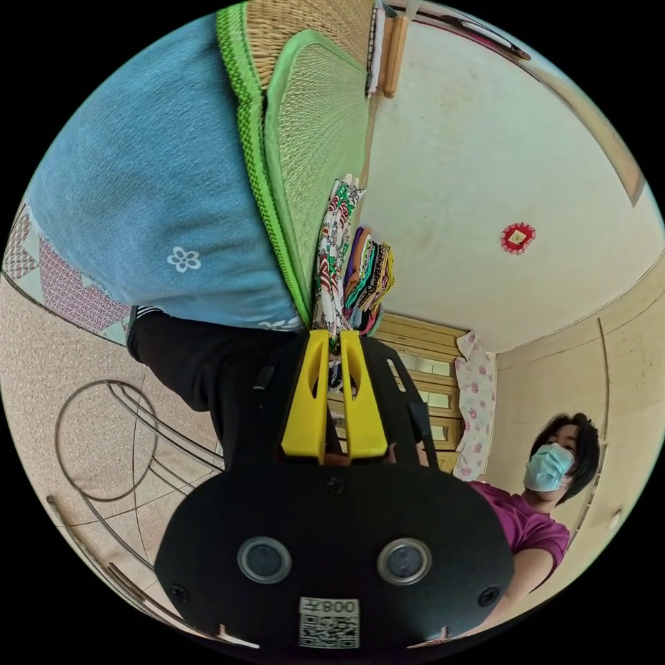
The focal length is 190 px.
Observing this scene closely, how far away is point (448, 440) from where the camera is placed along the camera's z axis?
7.919 feet

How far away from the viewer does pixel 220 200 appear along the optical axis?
0.099 meters

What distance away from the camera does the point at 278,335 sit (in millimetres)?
339

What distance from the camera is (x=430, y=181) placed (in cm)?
107.7

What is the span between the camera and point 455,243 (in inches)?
61.00

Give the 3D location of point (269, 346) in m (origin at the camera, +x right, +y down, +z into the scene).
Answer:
(-0.114, 0.013, 0.322)

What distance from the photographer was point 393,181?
3.879 feet

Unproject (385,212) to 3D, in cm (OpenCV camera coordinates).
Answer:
(43.3, -110.5, 147.4)

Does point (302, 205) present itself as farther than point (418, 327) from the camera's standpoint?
No

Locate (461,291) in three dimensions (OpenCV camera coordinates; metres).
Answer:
(1.608, -0.591, 2.155)

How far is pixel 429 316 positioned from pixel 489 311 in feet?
3.136

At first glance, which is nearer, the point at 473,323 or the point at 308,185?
the point at 308,185

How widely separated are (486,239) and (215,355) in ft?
7.060

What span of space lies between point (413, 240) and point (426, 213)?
0.343 m

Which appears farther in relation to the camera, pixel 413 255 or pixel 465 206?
pixel 413 255

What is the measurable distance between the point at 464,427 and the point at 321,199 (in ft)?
10.466

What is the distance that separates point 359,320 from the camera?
2.375 metres

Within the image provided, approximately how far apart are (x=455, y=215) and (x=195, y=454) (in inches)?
84.59

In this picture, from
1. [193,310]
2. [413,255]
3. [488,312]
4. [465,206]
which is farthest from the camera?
[488,312]

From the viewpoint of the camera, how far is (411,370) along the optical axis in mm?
2640

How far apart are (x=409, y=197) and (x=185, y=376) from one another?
5.880 ft

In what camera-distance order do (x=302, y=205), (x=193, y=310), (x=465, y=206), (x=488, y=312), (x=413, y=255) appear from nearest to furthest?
(x=302, y=205) → (x=193, y=310) → (x=465, y=206) → (x=413, y=255) → (x=488, y=312)

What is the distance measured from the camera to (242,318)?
11.30 inches
